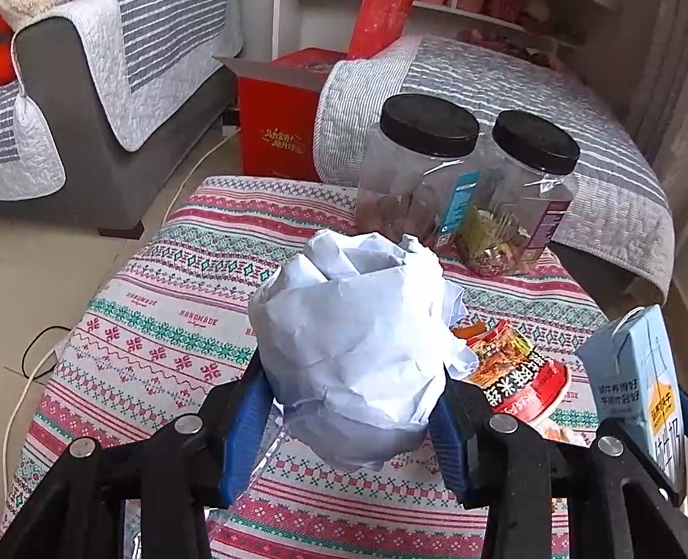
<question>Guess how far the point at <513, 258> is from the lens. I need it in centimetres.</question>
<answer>Estimated at 38.3 centimetres.</answer>
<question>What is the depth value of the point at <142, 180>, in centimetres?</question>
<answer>Depth: 69.0 centimetres.</answer>
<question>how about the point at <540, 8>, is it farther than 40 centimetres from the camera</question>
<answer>yes</answer>
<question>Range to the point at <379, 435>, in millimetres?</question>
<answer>Looks like 88 millimetres.</answer>
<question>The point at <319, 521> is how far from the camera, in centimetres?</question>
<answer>Depth: 22.7 centimetres.</answer>
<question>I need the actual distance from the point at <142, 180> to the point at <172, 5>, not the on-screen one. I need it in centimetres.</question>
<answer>Best guess: 40.1 centimetres.</answer>
